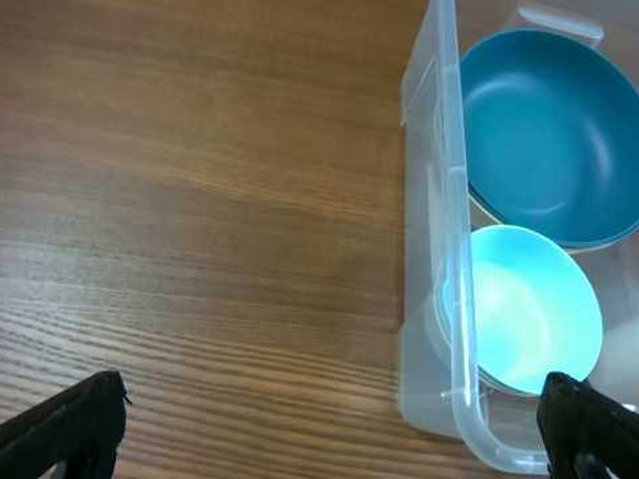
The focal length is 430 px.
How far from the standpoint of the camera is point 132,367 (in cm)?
29.9

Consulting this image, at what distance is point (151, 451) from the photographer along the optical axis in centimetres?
28.0

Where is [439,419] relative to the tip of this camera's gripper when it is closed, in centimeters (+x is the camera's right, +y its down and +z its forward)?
(6.4, 6.5, 13.9)

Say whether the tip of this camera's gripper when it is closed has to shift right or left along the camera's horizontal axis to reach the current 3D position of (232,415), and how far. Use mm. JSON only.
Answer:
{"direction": "left", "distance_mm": 62}

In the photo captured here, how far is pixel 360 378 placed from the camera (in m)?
0.32

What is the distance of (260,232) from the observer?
355 millimetres

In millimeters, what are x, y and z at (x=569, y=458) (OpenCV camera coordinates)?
(49, 43, 82)

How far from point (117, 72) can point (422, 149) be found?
283 millimetres

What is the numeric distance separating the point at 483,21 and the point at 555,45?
0.228ft

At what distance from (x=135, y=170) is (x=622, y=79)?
43.3cm

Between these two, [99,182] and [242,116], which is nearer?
[99,182]

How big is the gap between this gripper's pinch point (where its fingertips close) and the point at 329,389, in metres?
0.23

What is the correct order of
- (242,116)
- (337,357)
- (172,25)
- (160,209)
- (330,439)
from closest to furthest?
(330,439) < (337,357) < (160,209) < (242,116) < (172,25)

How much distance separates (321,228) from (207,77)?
0.18 meters

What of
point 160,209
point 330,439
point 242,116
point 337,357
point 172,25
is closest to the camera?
point 330,439

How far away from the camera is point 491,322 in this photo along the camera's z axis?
336mm

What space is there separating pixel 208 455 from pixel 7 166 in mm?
268

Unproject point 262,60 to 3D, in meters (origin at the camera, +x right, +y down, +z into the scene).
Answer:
(-0.056, -0.179, 0.433)

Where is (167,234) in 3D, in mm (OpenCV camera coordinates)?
(-119, -4, 341)

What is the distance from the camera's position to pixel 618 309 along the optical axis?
0.38m

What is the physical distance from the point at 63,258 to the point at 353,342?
0.733 feet

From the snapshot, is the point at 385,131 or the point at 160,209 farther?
the point at 385,131

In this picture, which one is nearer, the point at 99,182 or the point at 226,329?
the point at 226,329

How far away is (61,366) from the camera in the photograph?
29.2 cm

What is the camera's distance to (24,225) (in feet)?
1.07

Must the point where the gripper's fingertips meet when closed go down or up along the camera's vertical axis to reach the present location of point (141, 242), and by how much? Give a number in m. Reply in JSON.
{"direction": "up", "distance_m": 0.031}

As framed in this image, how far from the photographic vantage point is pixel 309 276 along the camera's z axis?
347mm
